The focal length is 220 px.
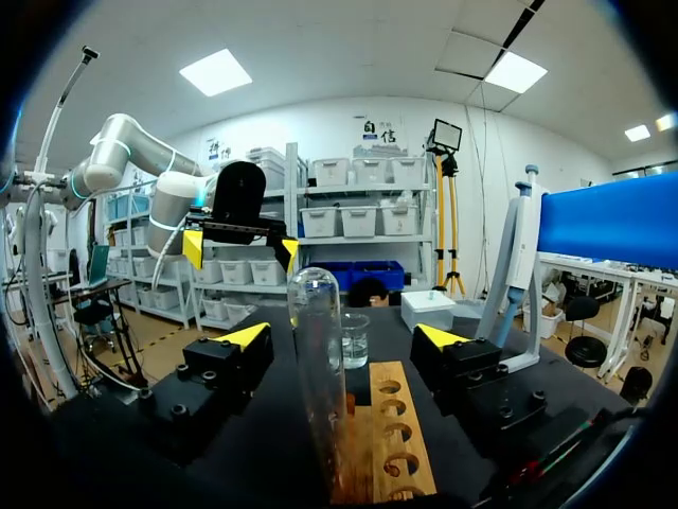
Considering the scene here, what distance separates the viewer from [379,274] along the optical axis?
168.4 cm

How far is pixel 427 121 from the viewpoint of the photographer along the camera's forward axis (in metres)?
2.178

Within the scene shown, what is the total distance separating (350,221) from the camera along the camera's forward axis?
1698 millimetres

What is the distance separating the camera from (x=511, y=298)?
188 mm

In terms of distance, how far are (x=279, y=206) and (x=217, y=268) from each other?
2.985 feet

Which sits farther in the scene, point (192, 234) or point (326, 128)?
point (326, 128)

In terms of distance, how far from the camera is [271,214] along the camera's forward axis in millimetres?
1855

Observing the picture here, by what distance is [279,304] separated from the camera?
2.019 meters

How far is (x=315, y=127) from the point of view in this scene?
2.279 m

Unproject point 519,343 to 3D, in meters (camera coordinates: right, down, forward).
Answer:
(0.355, 0.192, 0.315)

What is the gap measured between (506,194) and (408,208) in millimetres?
1626

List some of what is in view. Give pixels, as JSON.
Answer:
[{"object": "tube", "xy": [320, 371]}, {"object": "beaker", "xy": [355, 339]}]

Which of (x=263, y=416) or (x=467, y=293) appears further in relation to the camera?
(x=467, y=293)

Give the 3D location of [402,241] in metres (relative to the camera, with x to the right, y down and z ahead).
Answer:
(0.458, -0.052, 1.715)

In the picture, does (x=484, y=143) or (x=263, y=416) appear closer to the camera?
(x=263, y=416)

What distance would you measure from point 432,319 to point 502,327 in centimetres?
26.6

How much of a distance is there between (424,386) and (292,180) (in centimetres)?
177.5

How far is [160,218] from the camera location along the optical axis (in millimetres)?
305
